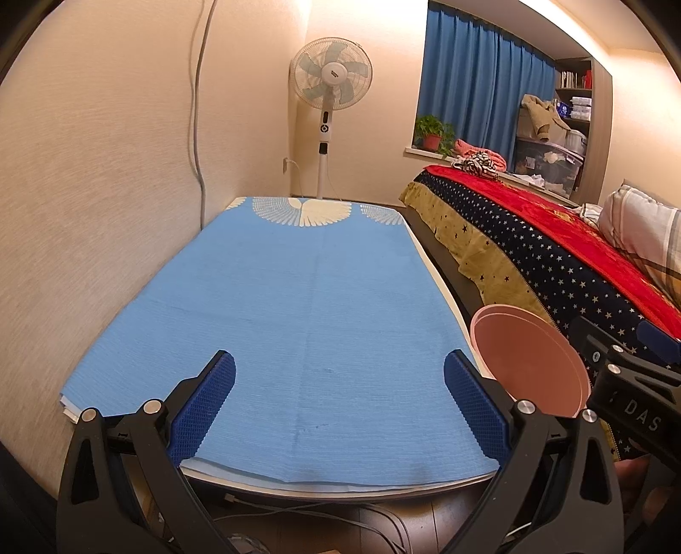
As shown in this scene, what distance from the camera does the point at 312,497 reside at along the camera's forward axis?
0.469 feet

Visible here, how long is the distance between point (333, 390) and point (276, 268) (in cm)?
24.5

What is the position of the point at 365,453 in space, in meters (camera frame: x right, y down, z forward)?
(0.020, 0.143, 0.179)

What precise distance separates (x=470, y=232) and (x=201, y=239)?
0.730 metres

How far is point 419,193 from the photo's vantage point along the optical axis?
1.223 metres

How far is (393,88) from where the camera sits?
1371 millimetres

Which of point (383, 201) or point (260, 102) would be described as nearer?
point (260, 102)

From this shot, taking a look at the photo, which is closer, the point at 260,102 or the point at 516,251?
the point at 516,251

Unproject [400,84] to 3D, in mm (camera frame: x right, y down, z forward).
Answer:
(395, -1280, 1353)

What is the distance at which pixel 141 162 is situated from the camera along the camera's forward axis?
27.1 cm

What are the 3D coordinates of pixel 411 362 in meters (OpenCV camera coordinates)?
(0.079, 0.093, 0.273)

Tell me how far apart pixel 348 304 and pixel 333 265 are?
4.27 inches

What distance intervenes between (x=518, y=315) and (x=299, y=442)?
1.427 ft

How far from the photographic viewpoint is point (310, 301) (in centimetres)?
35.4

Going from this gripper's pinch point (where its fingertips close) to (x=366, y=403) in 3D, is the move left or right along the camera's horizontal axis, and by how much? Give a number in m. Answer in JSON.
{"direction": "right", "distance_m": 0.025}

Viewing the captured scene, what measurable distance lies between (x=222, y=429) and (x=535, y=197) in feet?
4.846

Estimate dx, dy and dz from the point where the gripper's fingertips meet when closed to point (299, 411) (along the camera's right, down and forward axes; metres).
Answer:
(-0.036, 0.083, 0.081)

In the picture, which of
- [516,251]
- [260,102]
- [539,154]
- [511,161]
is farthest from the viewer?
[511,161]

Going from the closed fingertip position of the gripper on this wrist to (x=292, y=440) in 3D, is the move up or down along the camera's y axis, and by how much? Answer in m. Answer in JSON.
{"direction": "down", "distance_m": 0.098}

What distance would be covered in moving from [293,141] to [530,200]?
1405 millimetres

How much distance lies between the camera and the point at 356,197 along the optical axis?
1.775m

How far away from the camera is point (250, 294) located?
35.4cm

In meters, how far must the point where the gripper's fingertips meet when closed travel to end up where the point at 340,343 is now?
0.167

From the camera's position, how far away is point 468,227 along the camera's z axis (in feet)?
2.448

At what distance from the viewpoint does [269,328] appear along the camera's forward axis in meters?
0.300

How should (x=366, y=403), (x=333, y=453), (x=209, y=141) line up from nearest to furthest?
(x=333, y=453) → (x=366, y=403) → (x=209, y=141)

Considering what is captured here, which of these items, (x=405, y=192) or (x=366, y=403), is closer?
(x=366, y=403)
